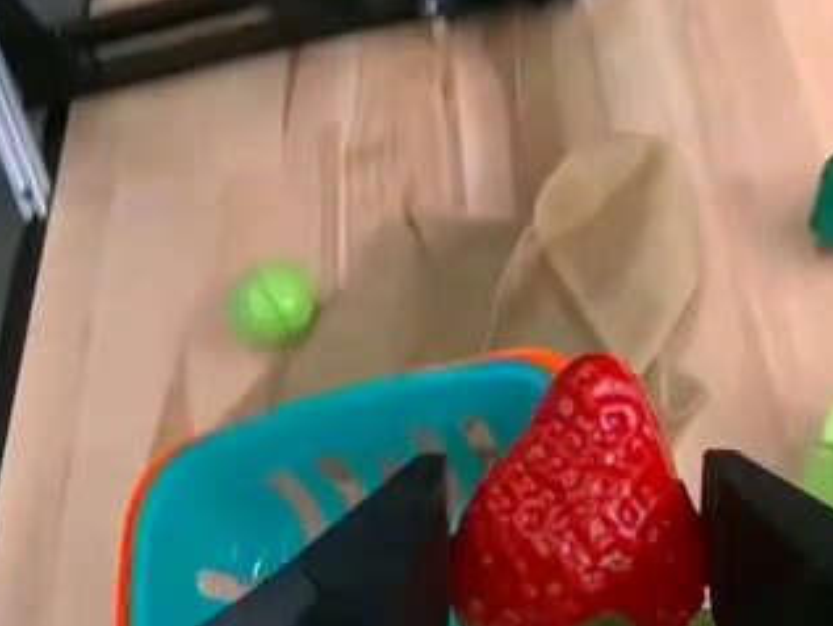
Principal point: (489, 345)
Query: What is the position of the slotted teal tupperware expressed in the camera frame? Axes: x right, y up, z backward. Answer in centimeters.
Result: -12.3, -7.1, -42.7
